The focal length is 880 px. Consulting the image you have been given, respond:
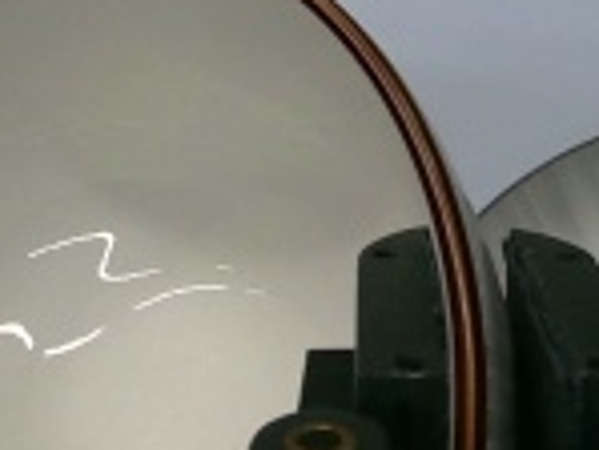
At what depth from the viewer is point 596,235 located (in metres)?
0.227

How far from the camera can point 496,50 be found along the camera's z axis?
29.3cm

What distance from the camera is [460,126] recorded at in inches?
11.03

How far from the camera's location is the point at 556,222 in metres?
0.225

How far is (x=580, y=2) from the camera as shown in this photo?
0.962 feet

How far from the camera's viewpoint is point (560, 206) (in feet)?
0.735

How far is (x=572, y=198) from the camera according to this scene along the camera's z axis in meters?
0.224

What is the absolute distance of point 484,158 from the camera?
270mm

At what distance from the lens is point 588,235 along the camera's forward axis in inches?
8.91
